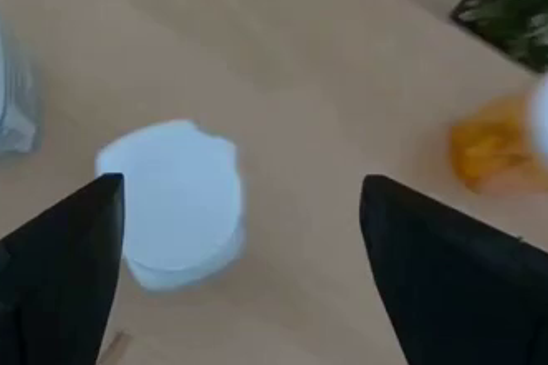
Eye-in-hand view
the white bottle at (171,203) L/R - left
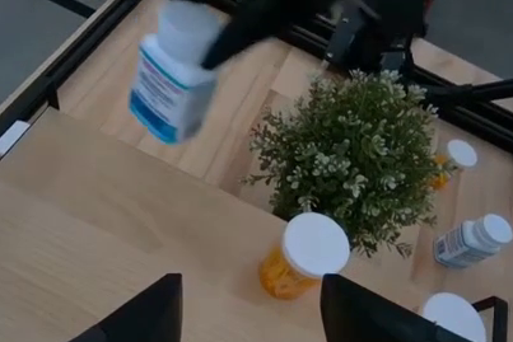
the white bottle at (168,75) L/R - left
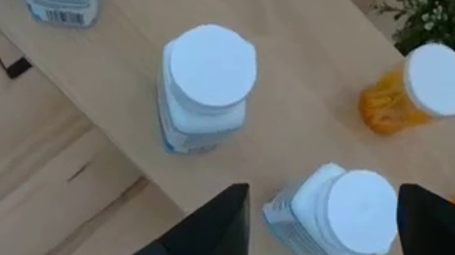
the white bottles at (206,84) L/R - left
